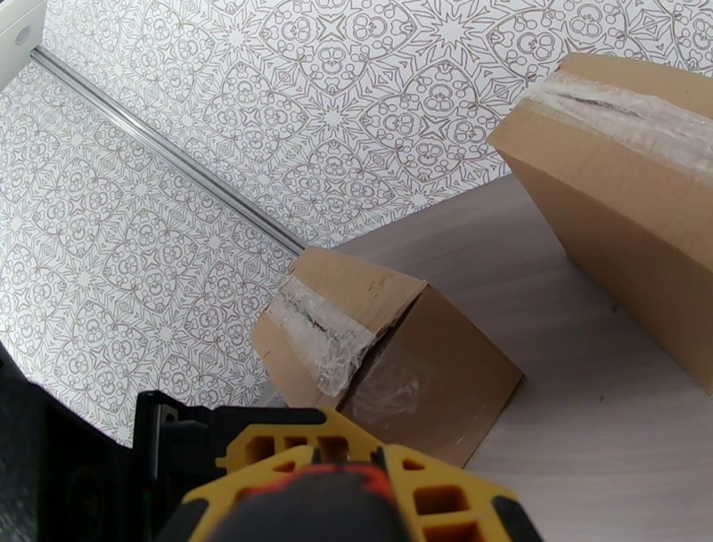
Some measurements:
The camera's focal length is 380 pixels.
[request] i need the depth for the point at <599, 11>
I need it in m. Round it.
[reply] 0.26m.
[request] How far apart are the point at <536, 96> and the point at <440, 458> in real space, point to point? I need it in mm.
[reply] 310mm.
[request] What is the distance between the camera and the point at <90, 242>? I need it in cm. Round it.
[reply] 60cm.
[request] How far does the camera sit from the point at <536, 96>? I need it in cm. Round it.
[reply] 24cm.
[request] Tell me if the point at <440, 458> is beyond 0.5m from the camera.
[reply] No.
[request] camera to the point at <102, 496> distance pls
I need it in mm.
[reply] 93mm.
